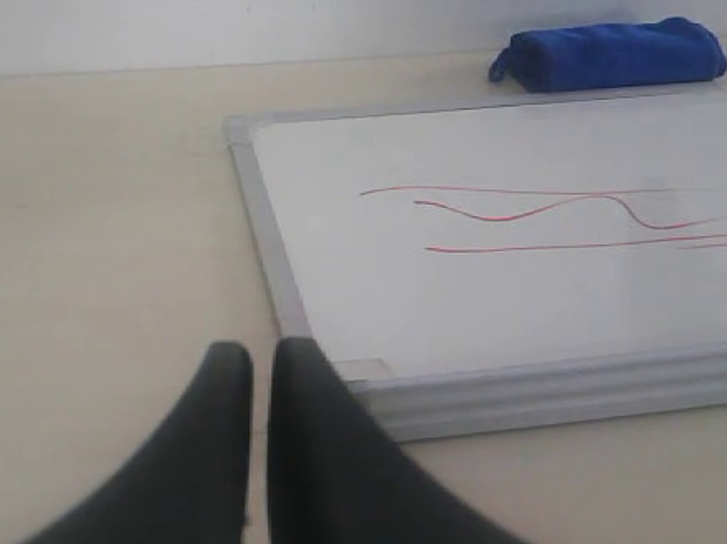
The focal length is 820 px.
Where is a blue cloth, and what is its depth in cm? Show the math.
Pixel: (609, 55)
Edges: (605, 26), (610, 87)
Size in the image = sqrt((610 - 605)**2 + (87 - 26)**2) = 61 px
Actual size ~ 5.0 cm
Distance = focal length * actual size / size in the image = 820 * 5.0 / 61 = 67.2 cm
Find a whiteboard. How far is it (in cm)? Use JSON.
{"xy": [479, 240], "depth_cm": 45.7}
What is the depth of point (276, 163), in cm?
53.7
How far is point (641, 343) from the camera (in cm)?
38.2
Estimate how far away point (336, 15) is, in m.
0.693
